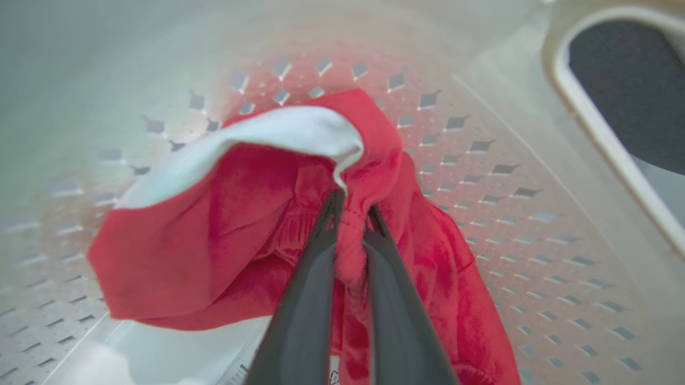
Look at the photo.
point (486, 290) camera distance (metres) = 0.14
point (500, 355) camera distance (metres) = 0.14
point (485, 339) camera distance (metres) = 0.14
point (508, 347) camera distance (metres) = 0.14
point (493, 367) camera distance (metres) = 0.14
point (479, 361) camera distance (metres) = 0.14
